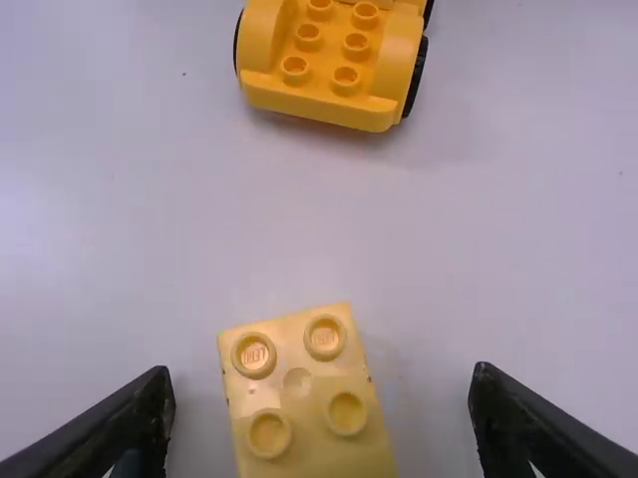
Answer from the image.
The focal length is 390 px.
Q: What is the fingertip distance to the loose block at (307, 397)? Use inches. Number only.
A: 0.6
